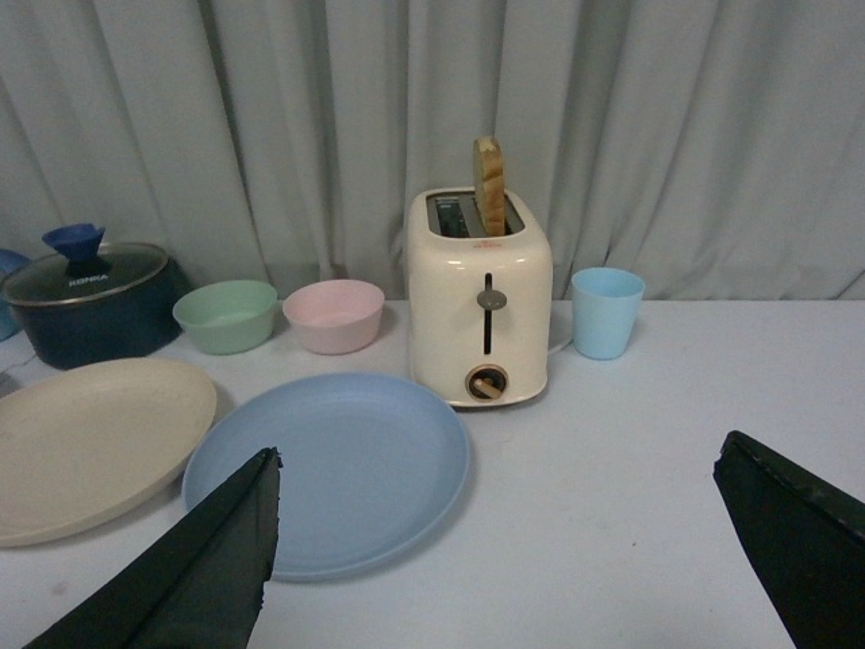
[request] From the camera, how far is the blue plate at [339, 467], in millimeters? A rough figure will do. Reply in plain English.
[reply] It's about 453 millimeters away.
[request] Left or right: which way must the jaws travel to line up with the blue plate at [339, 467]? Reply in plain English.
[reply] Left for the blue plate at [339, 467].
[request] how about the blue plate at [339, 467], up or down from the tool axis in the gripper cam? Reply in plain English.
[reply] Needs to go down.
